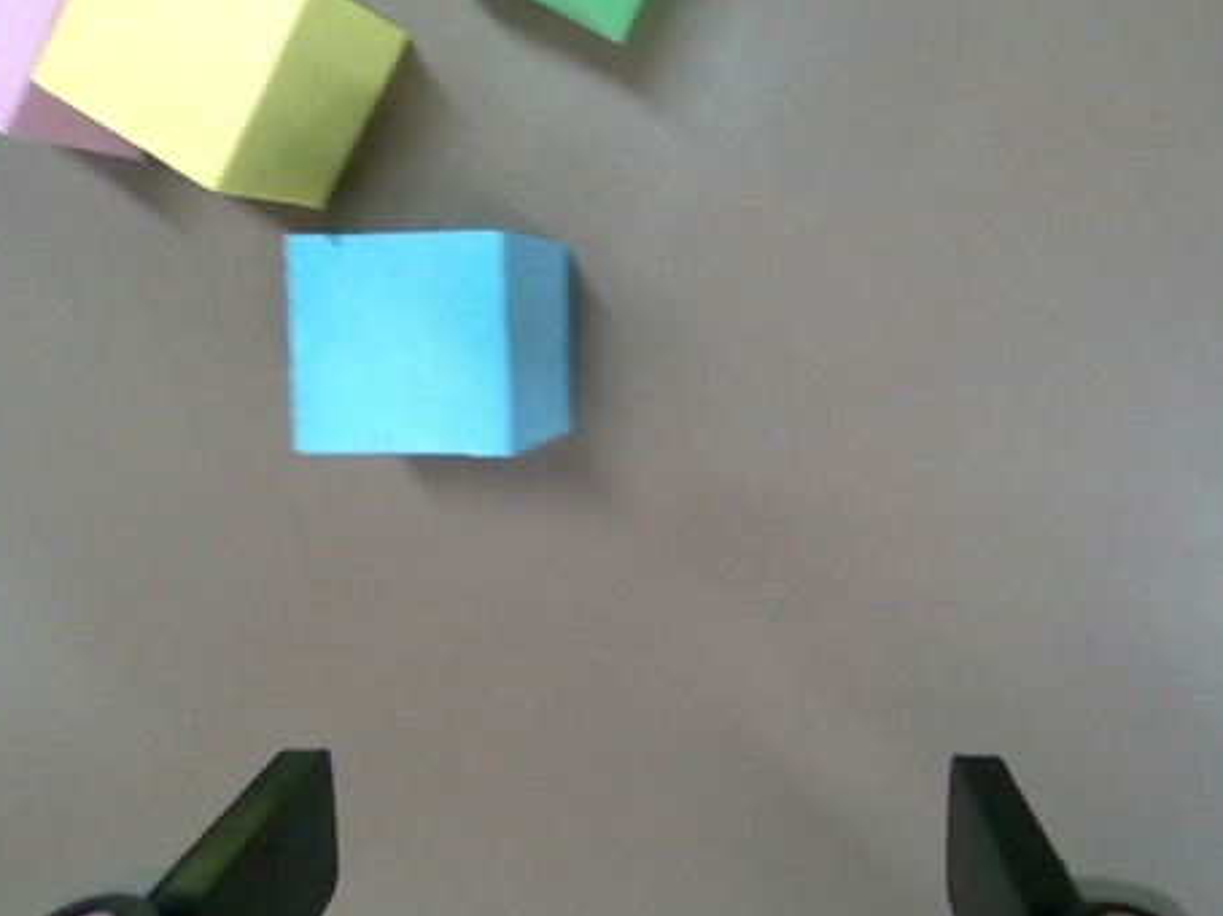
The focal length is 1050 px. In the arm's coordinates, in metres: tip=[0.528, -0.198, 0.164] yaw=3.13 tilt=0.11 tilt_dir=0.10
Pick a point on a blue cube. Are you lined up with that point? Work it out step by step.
Blue cube: pixel (429, 343)
Spot straight below the gripper: (732, 560)
Gap right in the image ≈ -0.074 m
Gap up in the image ≈ 0.072 m
Image right, in the arm's axes = (cos(yaw), sin(yaw)) = (cos(3.13), sin(3.13)) = (-1.000, 0.012)
Image up, in the arm's axes = (-sin(yaw), cos(yaw)) = (-0.012, -1.000)
Move = gap right · image right + gap up · image up = -0.074 · (-1.000, 0.012) + 0.072 · (-0.012, -1.000) = (0.073, -0.073) m
Target = tip + move = (0.528, -0.198) + (0.073, -0.073) = (0.601, -0.271) m
Distance to move = √(0.073² + (-0.073)²) = 0.103 m
Lined up (within 0.02 m)? 0.103 ≥ 0.02, so no
